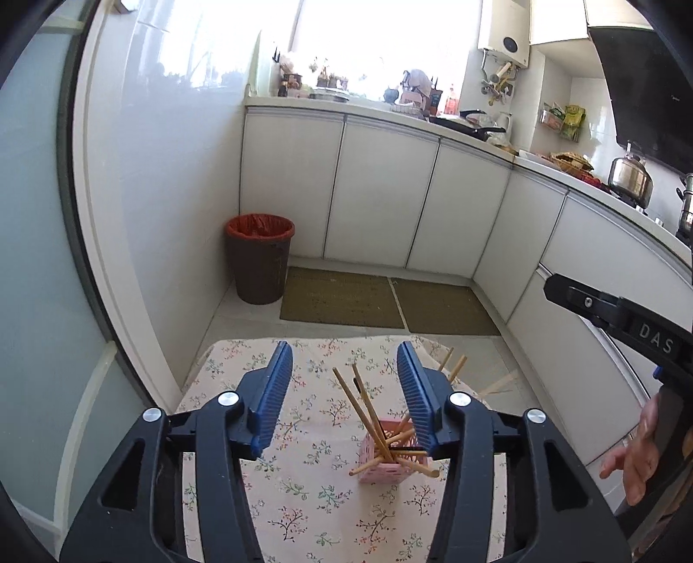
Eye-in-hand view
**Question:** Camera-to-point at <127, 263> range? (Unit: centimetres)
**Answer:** 25.1 centimeters

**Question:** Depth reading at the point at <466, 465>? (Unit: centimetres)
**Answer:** 4.8 centimeters

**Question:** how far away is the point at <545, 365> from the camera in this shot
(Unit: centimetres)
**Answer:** 75.5 centimeters

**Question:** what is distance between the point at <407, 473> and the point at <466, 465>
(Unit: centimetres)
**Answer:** 33.4 centimeters

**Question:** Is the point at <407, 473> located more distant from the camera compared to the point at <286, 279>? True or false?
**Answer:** false

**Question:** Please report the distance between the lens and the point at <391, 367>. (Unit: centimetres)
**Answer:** 52.8 centimeters

